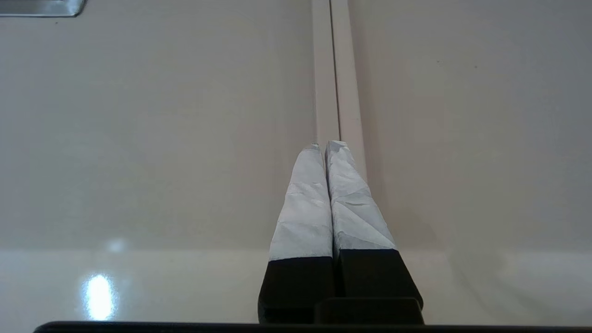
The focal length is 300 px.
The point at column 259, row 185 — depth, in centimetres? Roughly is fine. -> 16 cm.
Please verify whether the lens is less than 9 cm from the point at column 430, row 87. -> No.
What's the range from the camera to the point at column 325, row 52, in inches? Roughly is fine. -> 7 in.
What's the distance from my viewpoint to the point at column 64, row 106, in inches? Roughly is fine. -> 7 in.
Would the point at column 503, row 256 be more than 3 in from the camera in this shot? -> Yes.
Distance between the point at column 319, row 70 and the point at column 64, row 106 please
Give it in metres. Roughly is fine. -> 0.15 m.
